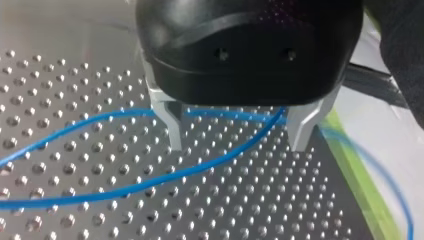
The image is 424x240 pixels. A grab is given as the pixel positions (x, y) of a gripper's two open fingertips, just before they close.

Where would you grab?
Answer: [[228, 140], [247, 163]]

